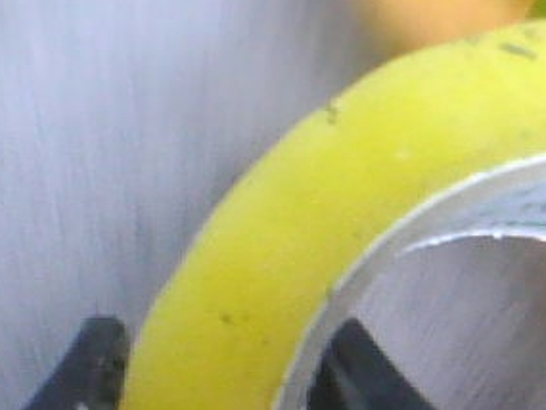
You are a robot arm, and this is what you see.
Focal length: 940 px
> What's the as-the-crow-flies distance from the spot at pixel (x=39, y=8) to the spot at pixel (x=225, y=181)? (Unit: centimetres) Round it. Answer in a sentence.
The direct distance between the spot at pixel (x=39, y=8) and the spot at pixel (x=225, y=181) works out to 8 cm.
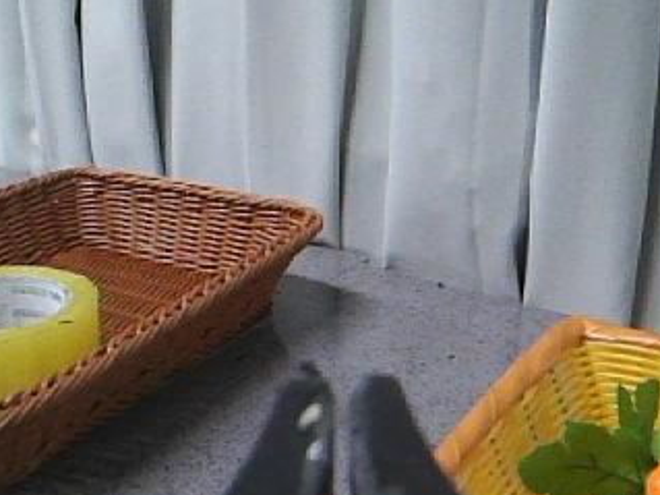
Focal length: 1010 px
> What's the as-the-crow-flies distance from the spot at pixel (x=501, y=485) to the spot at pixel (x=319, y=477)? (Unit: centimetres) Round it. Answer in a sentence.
The direct distance between the spot at pixel (x=501, y=485) and the spot at pixel (x=319, y=477) works out to 38 cm.
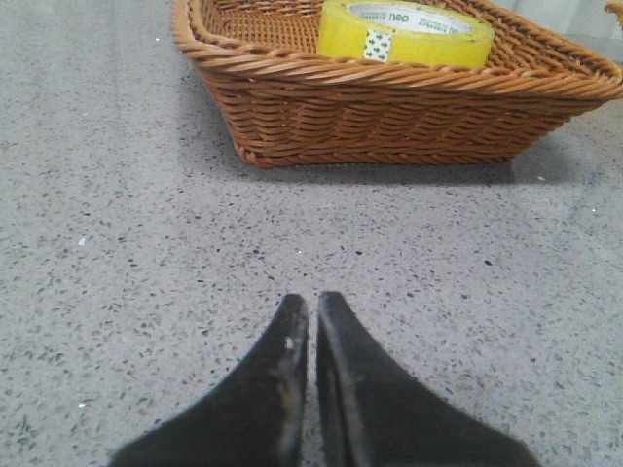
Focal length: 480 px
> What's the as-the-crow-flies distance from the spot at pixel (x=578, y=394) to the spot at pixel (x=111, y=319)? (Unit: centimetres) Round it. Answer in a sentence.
The direct distance between the spot at pixel (x=578, y=394) and the spot at pixel (x=111, y=319) works out to 16 cm.
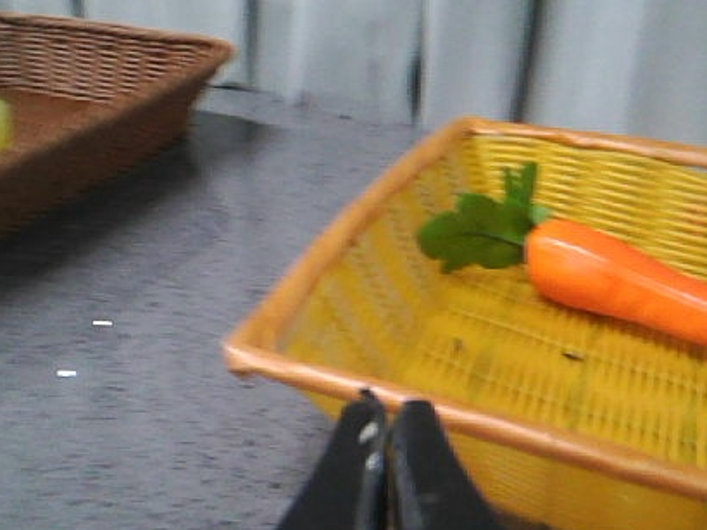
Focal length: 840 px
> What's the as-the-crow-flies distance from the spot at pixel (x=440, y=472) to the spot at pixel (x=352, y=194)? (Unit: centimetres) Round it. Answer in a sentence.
The direct distance between the spot at pixel (x=440, y=472) and the spot at pixel (x=352, y=194) works out to 48 cm.
